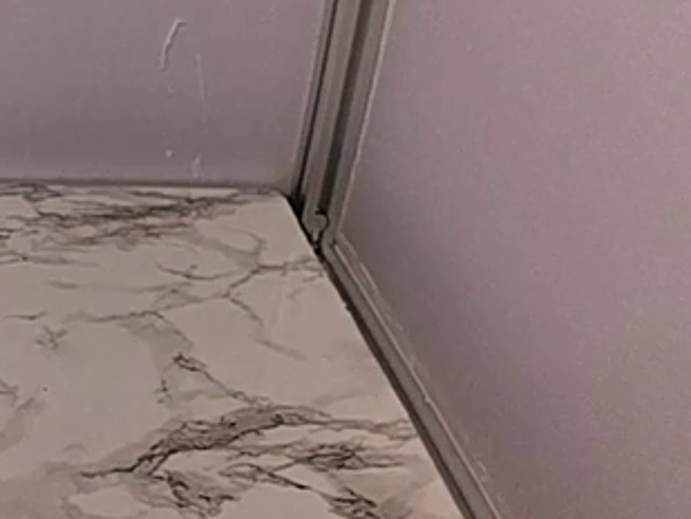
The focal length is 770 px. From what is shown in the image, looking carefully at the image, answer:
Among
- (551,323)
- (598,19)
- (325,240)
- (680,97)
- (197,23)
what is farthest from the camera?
(325,240)

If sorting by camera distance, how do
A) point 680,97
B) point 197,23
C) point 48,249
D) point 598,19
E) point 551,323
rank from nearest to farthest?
point 680,97, point 598,19, point 551,323, point 48,249, point 197,23

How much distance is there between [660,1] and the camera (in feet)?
0.85

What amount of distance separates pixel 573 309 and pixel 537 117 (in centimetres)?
8.6

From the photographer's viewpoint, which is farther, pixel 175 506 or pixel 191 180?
pixel 191 180

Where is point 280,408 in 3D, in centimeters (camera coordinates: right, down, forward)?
(-2.6, 6.3, 32.2)

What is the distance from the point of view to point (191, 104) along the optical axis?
18.95 inches

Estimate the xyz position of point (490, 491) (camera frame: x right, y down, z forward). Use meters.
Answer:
(0.063, 0.095, 0.310)

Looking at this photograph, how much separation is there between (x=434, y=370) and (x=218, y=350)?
4.17 inches

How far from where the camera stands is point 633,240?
27.6 cm

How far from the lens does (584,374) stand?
0.30 m

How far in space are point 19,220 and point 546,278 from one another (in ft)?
0.91

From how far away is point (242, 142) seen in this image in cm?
50.8

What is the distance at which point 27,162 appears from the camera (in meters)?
0.46

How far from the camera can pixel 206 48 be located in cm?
46.6

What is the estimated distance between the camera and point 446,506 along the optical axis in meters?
0.29

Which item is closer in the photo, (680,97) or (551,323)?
(680,97)

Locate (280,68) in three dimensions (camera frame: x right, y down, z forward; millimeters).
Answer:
(-40, -124, 491)

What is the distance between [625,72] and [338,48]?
0.24 meters

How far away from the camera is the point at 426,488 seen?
0.30 metres

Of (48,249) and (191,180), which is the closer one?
(48,249)

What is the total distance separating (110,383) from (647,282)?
215mm

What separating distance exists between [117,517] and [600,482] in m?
0.18
